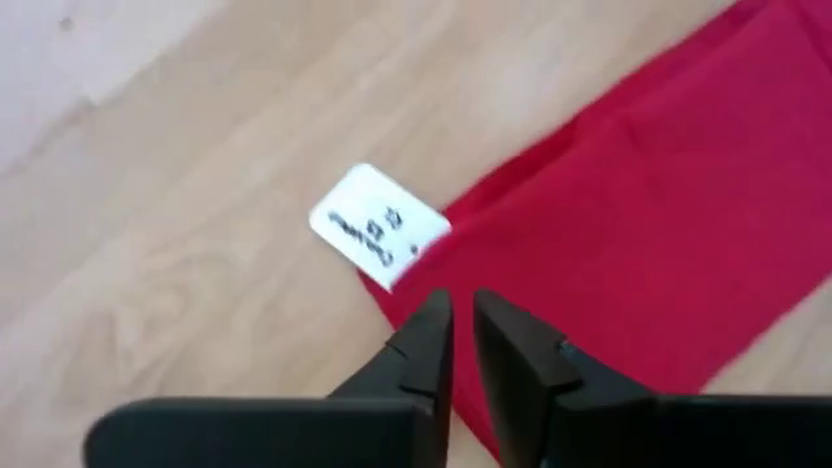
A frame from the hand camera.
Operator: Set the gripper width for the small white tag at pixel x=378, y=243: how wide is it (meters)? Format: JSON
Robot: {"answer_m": 0.048}
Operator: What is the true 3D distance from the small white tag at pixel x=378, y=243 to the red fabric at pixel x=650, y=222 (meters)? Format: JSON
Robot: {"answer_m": 0.125}
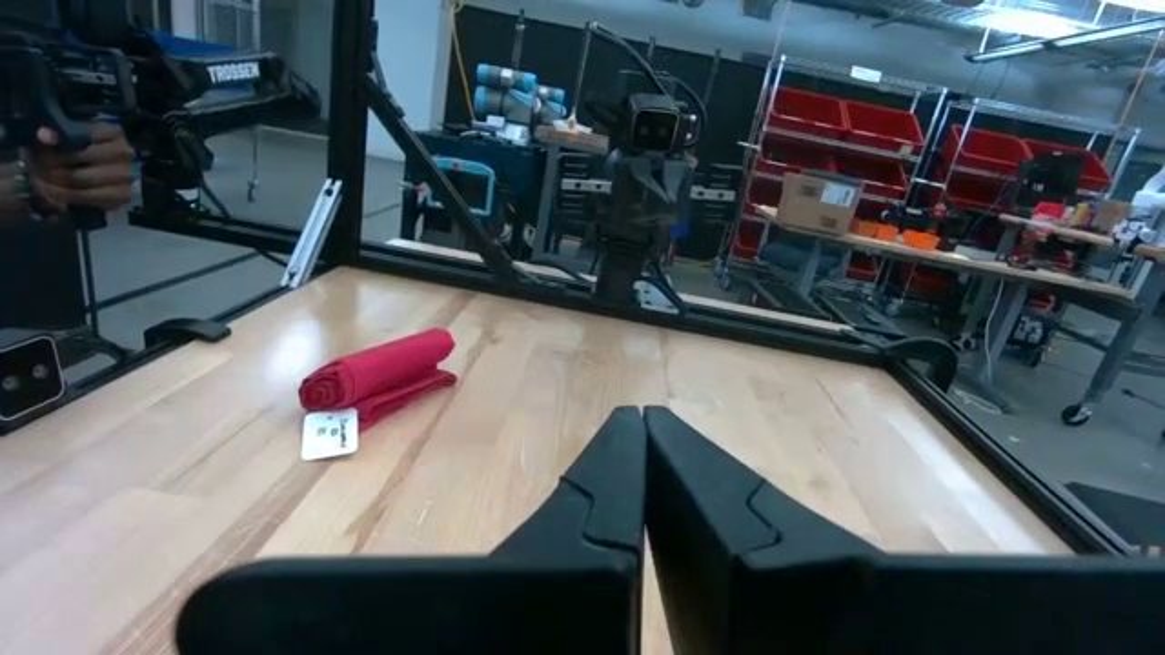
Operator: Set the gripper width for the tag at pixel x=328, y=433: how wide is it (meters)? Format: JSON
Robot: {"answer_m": 0.034}
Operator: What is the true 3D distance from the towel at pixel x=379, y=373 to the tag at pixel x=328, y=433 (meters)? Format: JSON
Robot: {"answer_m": 0.062}
